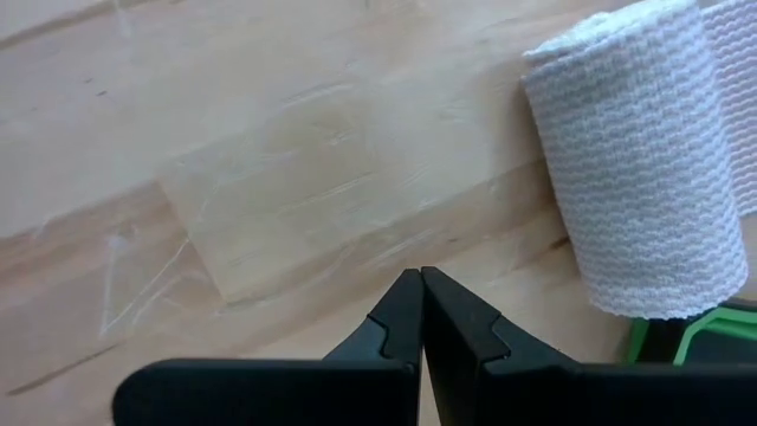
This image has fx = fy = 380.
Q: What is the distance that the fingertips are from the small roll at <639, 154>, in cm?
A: 7.0 centimetres
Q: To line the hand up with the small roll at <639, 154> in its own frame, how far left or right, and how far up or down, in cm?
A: 6.0 centimetres right / 3.6 centimetres up
